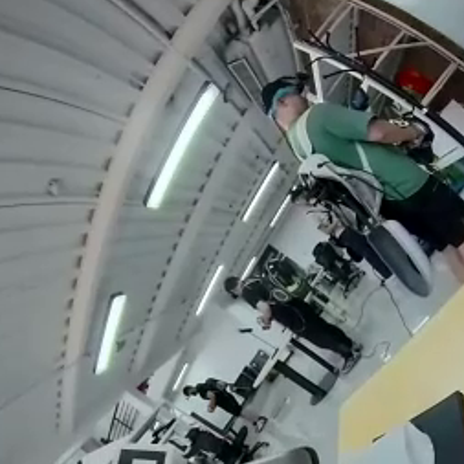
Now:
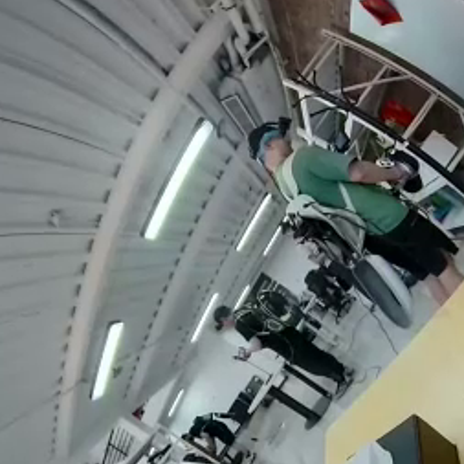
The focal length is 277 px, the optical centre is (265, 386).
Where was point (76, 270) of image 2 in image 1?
[76, 241]
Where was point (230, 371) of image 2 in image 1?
[235, 345]
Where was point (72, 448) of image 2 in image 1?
[77, 423]
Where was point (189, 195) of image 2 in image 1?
[194, 162]
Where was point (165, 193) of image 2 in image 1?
[169, 160]
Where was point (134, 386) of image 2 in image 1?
[138, 360]
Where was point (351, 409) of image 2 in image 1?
[367, 386]
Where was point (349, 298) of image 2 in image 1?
[358, 272]
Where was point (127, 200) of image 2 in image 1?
[129, 169]
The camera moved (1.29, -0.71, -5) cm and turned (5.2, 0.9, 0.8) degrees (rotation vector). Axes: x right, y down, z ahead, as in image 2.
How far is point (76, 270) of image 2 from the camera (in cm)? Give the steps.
Same point in image 1: (76, 241)
Lens distortion: too large to triangulate
Estimated depth ≈ 217.4 cm
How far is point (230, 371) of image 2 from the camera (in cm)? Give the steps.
Same point in image 1: (235, 345)
Lens distortion: small
With the camera's turn undone = (235, 345) rotated by (-5.2, -0.9, -0.8) degrees = (230, 371)
Disparity in x = 230 - 230 = 0 px, too small to triangulate
Estimated depth ≈ 456.1 cm
